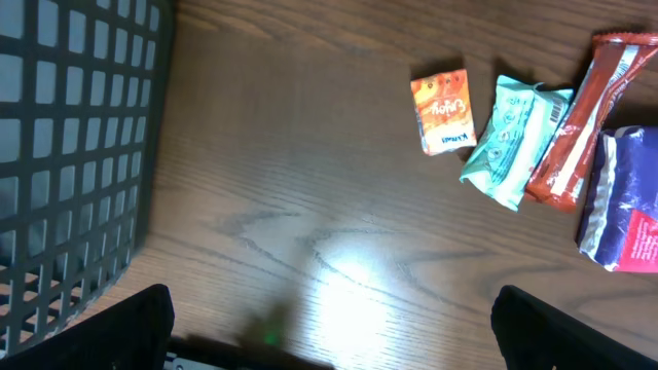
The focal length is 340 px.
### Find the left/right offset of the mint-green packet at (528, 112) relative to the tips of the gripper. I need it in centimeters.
right: 18.1 centimeters

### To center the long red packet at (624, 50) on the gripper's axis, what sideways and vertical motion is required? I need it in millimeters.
right: 263 millimeters / up: 50 millimeters

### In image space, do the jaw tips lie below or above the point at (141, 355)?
above

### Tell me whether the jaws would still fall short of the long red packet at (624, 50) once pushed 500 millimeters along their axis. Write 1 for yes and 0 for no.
0

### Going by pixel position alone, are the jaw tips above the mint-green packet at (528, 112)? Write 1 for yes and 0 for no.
0

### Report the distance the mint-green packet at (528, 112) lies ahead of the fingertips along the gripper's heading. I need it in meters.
approximately 0.232 meters

